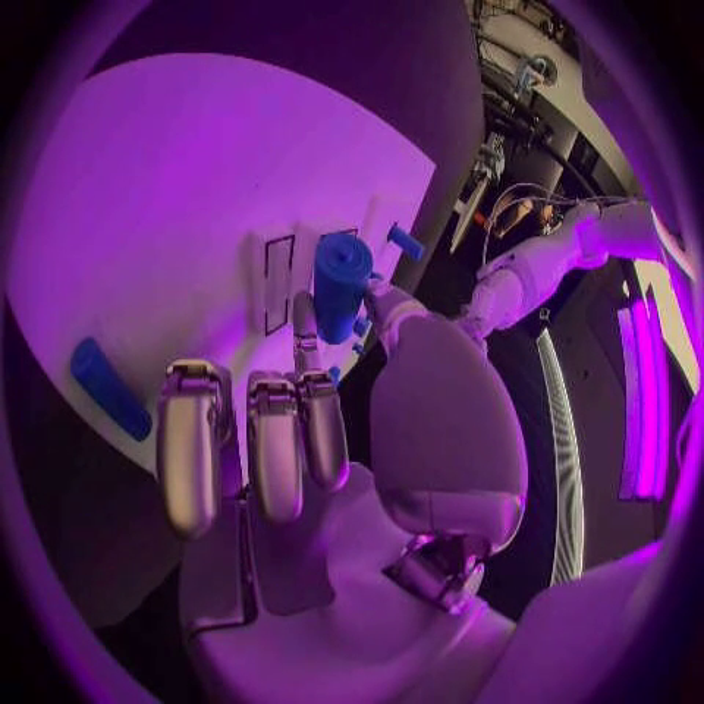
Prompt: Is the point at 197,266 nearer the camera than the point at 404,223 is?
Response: Yes

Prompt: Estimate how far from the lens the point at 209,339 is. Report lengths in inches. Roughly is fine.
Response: 4

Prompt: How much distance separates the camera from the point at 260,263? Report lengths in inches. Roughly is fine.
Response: 4

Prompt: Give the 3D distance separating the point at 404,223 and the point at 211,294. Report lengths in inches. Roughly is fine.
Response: 10

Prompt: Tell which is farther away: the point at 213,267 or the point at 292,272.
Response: point at 292,272

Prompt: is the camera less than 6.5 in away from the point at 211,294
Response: Yes

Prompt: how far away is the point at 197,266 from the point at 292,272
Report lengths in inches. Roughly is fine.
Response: 2

